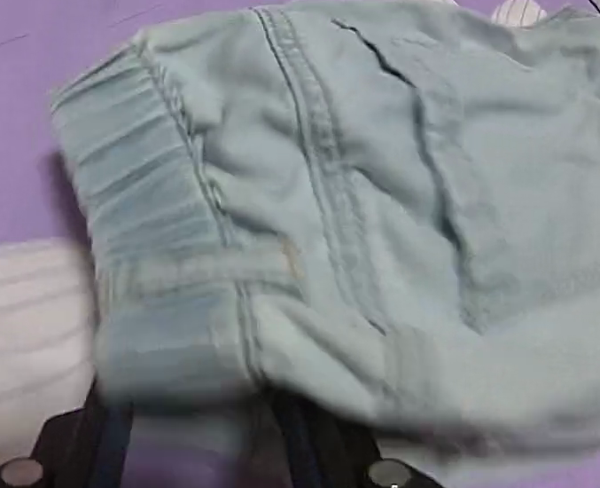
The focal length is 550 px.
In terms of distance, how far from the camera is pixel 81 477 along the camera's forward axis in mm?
75

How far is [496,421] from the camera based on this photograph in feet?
0.371

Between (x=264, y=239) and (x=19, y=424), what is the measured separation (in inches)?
2.98

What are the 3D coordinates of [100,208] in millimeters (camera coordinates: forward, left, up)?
(124, 47, 9)

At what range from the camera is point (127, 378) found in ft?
0.337

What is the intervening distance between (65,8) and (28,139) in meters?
0.091

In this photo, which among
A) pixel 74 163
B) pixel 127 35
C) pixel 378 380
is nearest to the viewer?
pixel 378 380

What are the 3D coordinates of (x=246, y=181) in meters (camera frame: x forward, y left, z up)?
(0.126, 0.012, 0.015)

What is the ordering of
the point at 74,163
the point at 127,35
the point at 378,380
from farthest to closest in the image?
the point at 127,35 > the point at 74,163 > the point at 378,380

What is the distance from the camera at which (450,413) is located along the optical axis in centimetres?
10.8

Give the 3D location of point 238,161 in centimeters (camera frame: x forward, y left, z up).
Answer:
(12.7, 1.4, 2.0)

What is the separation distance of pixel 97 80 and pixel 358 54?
7.5 cm

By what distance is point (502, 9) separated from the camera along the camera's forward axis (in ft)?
1.024

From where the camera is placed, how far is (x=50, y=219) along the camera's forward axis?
0.154 metres

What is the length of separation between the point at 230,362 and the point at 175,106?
0.068 metres

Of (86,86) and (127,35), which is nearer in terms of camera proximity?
(86,86)

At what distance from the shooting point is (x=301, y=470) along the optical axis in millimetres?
89

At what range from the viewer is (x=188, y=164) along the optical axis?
0.413 ft

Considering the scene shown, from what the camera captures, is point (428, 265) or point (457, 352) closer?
point (457, 352)

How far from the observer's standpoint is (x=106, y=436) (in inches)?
3.48

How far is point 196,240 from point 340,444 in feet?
0.176
